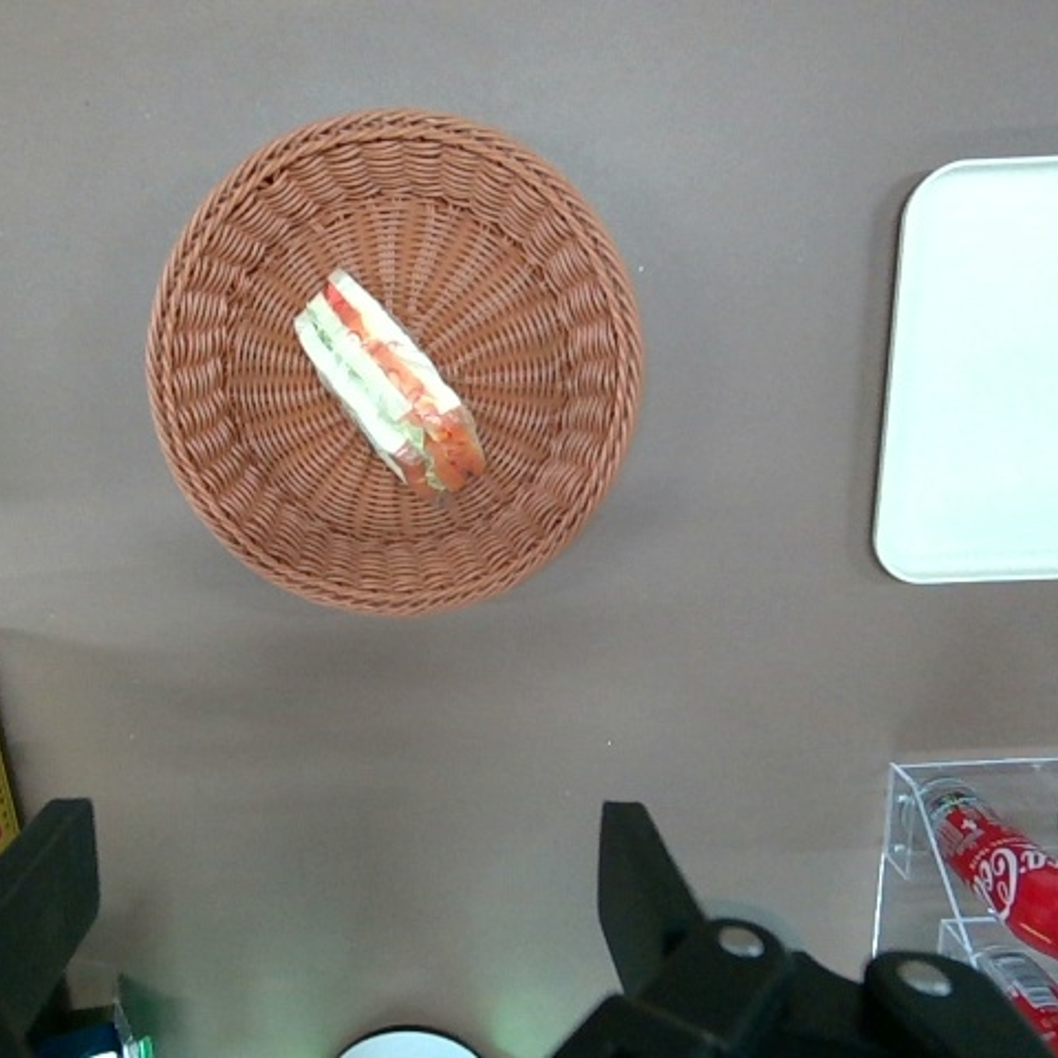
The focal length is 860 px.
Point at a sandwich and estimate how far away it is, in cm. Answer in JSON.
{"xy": [389, 386], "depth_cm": 45.3}
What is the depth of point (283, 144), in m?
0.476
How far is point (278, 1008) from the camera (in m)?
0.687
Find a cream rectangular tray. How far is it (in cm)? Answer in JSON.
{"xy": [1008, 375], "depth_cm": 54.5}
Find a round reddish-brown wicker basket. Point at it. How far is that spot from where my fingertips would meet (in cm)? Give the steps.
Where the fingertips would meet: at (354, 814), depth ≈ 16.3 cm
Round reddish-brown wicker basket: at (236, 472), depth ≈ 55.1 cm
Forward = object depth - fingertip depth = 55.1 - 16.3 = 38.8 cm
Right of the fingertips ≈ -10.5 cm
Down from the fingertips ≈ -9.6 cm
Distance = √(forward² + right² + down²) = √(38.8² + (-10.5)² + (-9.6)²) = 41.3 cm
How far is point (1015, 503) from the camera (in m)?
0.565
